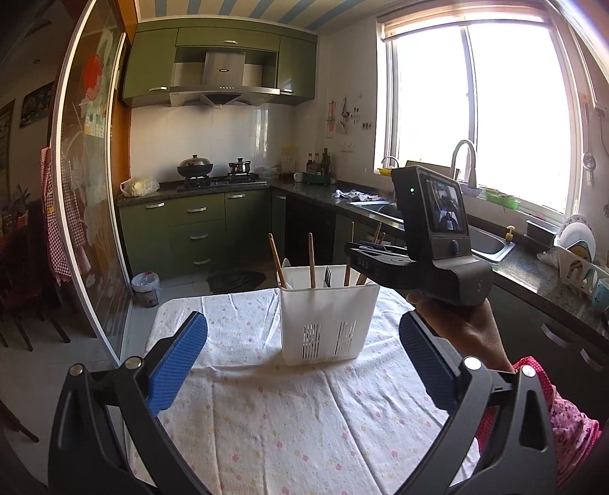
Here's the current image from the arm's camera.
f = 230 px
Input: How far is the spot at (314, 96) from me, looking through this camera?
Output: around 1.92 meters
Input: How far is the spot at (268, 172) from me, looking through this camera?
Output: around 2.29 meters
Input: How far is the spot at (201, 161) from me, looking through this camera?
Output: around 1.71 meters
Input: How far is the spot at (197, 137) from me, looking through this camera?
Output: around 1.90 meters
